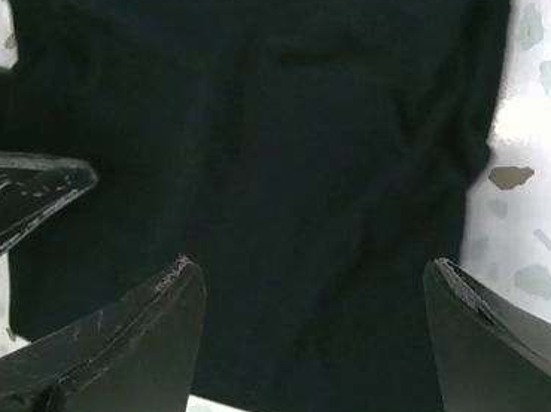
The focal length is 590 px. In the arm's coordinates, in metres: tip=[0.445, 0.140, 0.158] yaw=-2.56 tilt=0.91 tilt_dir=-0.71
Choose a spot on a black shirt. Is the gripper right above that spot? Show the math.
Black shirt: at (261, 106)
Spot straight below the gripper: (410, 236)
Gap right in the picture ≈ -0.072 m
Gap up in the picture ≈ 0.063 m
Picture right, in the arm's axes = (cos(yaw), sin(yaw)) = (cos(-2.56), sin(-2.56)) = (-0.836, -0.549)
Picture up, in the arm's axes = (-sin(yaw), cos(yaw)) = (0.549, -0.836)
Move = gap right · picture right + gap up · picture up = -0.072 · (-0.836, -0.549) + 0.063 · (0.549, -0.836) = (0.095, -0.013) m
Goal = tip + move = (0.445, 0.140) + (0.095, -0.013) = (0.540, 0.127) m
Distance to move = √(0.095² + (-0.013)²) = 0.096 m
Lined up (within 0.02 m)? 0.096 ≥ 0.02, so no
